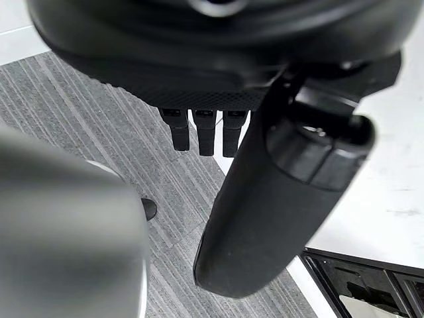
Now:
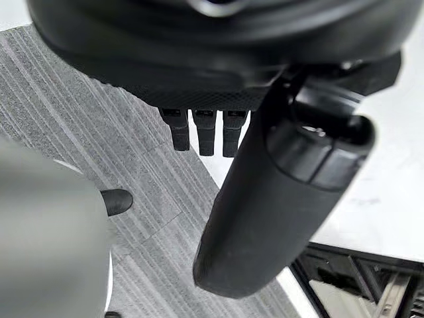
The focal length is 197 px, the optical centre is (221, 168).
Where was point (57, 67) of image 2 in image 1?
[89, 85]
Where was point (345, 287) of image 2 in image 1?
[380, 303]
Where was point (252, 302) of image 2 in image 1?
[276, 315]
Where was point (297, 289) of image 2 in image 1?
[324, 305]
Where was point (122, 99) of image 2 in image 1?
[147, 113]
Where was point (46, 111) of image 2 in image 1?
[79, 126]
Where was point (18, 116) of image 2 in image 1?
[53, 131]
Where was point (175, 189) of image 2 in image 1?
[196, 198]
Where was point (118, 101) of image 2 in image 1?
[144, 116]
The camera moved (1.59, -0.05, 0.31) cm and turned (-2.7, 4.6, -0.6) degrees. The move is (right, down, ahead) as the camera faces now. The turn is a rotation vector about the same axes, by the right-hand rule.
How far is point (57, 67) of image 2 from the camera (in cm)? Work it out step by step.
Same point in image 1: (89, 85)
Lens distortion: small
Corrected for the turn = (89, 85) rotated by (2.7, -4.6, 0.6) degrees = (62, 67)
Parallax in x = 62 − 57 = 5 px, too small to triangulate
Depth by eye ≈ 52.4 cm
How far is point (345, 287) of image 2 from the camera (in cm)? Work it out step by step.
Same point in image 1: (380, 303)
Lens distortion: small
Corrected for the turn = (380, 303) rotated by (2.7, -4.6, 0.6) degrees = (350, 284)
Parallax in x = 350 − 345 = 5 px, too small to triangulate
Depth by eye ≈ 47.9 cm
